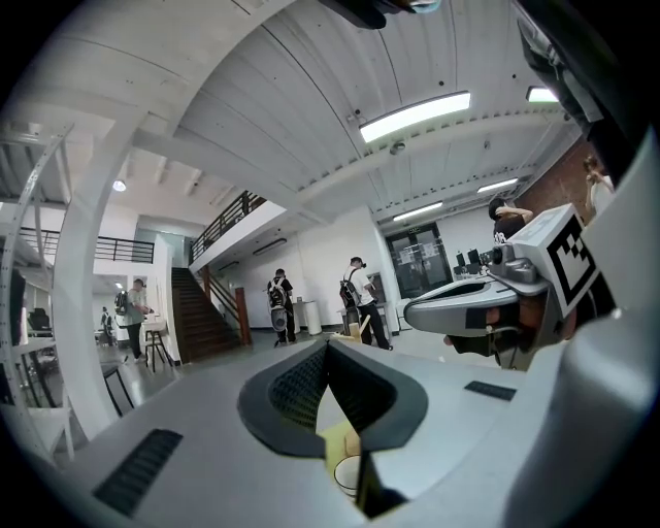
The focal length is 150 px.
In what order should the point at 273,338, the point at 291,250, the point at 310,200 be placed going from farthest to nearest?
1. the point at 291,250
2. the point at 273,338
3. the point at 310,200

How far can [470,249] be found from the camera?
4131 millimetres

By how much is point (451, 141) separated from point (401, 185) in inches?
51.98

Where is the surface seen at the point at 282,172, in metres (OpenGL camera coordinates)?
(-0.665, 1.317, -2.002)

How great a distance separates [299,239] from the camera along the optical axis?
4.022 m

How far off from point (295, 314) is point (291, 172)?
10.737ft

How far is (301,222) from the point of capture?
366.9 centimetres

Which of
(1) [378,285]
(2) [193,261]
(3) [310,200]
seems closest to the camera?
(3) [310,200]

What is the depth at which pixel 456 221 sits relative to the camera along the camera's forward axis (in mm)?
4380

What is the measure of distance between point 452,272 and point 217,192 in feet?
31.402

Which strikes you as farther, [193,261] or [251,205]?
[193,261]

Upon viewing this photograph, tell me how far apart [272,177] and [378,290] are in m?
2.797

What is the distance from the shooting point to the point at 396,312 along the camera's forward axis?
308.5cm

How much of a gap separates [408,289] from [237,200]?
6.153 m

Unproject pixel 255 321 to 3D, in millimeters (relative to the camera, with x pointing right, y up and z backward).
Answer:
(-2374, -1863, -4620)

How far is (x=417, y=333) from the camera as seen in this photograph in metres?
2.603

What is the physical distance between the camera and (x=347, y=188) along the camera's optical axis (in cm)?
270.7

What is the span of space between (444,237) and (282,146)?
5.486 m

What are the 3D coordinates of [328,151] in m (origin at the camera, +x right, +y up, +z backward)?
(0.002, 1.491, -1.785)

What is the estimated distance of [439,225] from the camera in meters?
4.663

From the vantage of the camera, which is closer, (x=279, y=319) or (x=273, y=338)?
(x=279, y=319)

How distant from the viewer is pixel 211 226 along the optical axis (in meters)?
4.283

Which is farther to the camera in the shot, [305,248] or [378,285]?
[305,248]
